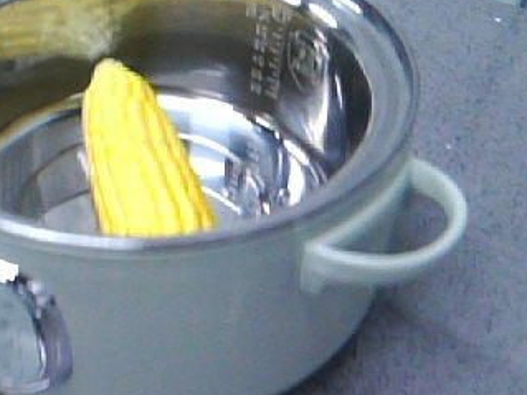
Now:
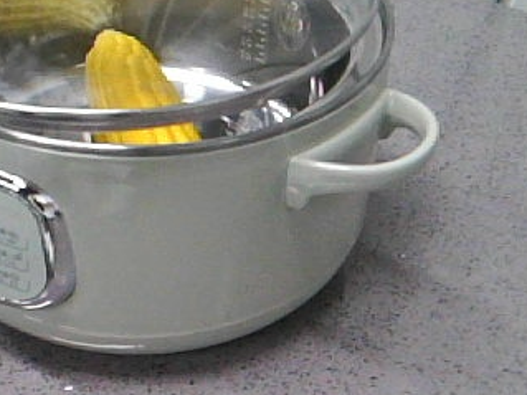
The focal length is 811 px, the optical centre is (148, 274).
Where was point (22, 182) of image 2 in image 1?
[13, 271]
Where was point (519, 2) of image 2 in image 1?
out of view
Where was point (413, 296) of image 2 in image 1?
[431, 355]
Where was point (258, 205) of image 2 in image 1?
[269, 291]
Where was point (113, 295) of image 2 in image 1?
[112, 379]
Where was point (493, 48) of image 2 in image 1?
[516, 61]
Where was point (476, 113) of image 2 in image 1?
[498, 137]
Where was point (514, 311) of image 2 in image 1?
out of view
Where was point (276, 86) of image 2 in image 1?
moved
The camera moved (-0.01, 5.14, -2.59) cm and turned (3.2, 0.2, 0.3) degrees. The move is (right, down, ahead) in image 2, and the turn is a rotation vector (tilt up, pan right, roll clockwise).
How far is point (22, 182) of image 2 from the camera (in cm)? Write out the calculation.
Match in image 1: (13, 271)
Lens distortion: small
Without the rotation = (13, 271) rotated by (-3.2, -0.2, -0.3) degrees = (10, 317)
Disparity in y = 317 - 182 = 135 px
Pixels from centre = 317 - 274 = 43 px
Depth = (focal length * move down - pixels from centre * move ahead) / disparity = (811 * 5.14 - 43 * (-2.59)) / 135 = (4168.54 - (-111.37)) / 135 = 4279.91 / 135 = 31.7 cm
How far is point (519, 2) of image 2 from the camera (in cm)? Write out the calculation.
Match in image 1: out of view, so can't triangulate
Estimated depth ≈ 67.6 cm
